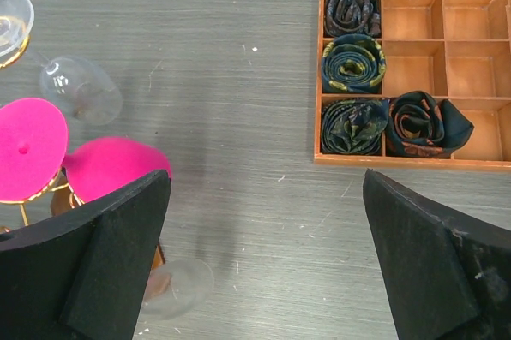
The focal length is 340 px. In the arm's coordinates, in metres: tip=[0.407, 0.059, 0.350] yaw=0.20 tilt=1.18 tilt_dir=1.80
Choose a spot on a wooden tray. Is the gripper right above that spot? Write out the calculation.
Wooden tray: at (467, 44)
Going straight down, the gripper lands at: (290, 222)
Gap right in the picture ~ 0.253 m
Gap up in the picture ~ 0.232 m
Picture right, in the arm's axes = (cos(yaw), sin(yaw)) = (cos(0.20), sin(0.20)) = (0.980, 0.199)
Picture up, in the arm's axes = (-sin(yaw), cos(yaw)) = (-0.199, 0.980)
Move = gap right * picture right + gap up * picture up = 0.253 * (0.980, 0.199) + 0.232 * (-0.199, 0.980) = (0.202, 0.278) m
Target = tip + move = (0.407, 0.059) + (0.202, 0.278) = (0.609, 0.337) m
Distance to move = sqrt(0.202**2 + 0.278**2) = 0.344 m
Lined up (within 0.02 m)? 0.344 >= 0.02, so no
